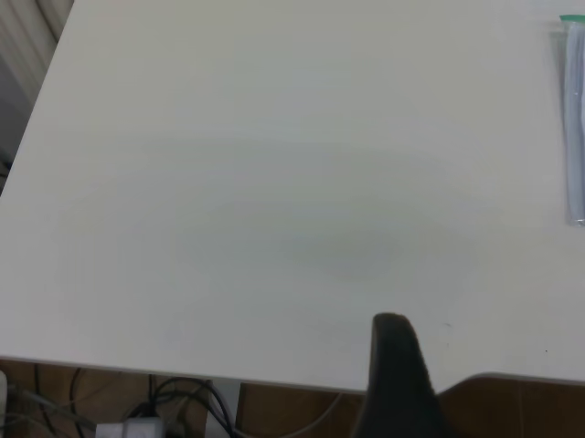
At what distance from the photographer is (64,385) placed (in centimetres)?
125.7

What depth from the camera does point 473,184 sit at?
53.3 centimetres

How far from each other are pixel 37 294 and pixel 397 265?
0.318 meters

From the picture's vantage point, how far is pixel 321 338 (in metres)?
0.473

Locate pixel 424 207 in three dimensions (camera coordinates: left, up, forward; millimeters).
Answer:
(-118, 17, 524)

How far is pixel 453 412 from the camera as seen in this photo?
122.1cm

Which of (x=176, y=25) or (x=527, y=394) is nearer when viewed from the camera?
(x=176, y=25)

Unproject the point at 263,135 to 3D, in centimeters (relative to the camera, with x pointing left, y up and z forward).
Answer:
(3.5, 9.1, 56.3)

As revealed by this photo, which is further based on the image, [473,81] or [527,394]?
[527,394]

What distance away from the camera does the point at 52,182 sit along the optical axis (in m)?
0.545

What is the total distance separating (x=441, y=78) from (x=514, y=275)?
8.71 inches

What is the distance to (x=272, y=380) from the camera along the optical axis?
45.9 cm

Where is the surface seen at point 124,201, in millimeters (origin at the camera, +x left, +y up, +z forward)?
(165, 23, 534)

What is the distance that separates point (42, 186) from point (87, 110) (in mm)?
93

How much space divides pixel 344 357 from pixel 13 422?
1030mm

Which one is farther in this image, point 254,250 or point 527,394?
point 527,394

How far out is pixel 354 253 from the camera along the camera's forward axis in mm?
506

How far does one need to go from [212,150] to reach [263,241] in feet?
0.372

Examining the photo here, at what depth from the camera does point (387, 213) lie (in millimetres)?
523

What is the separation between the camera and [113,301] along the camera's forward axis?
1.613ft

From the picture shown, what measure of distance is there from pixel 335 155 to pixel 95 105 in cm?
25.3
